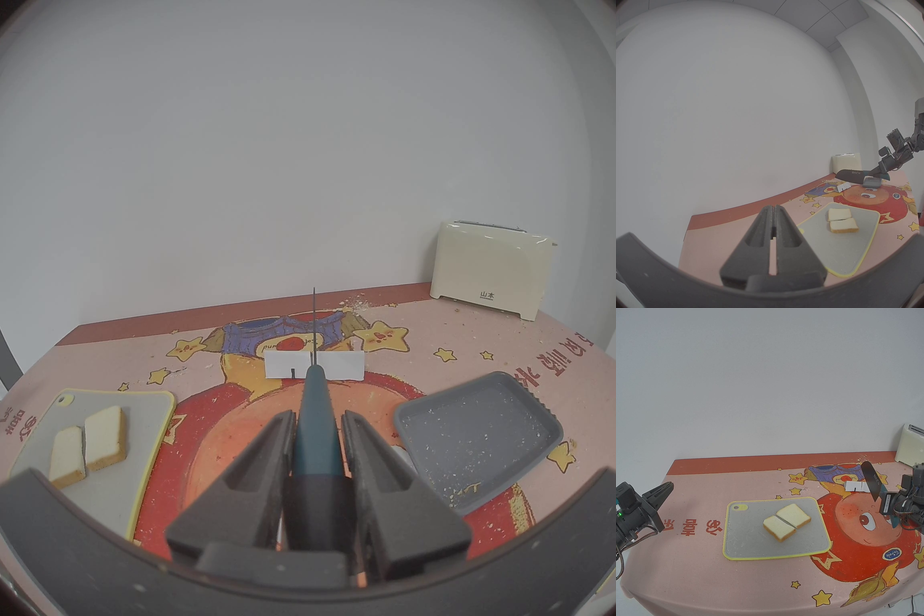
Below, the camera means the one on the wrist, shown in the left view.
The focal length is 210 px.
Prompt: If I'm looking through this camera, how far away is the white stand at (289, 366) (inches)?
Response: 9

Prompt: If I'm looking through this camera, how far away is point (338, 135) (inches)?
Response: 13

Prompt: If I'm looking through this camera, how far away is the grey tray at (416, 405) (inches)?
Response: 7

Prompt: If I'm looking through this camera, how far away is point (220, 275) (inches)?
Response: 17

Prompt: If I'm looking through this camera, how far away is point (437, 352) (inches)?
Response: 10

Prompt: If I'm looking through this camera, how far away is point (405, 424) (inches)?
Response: 6

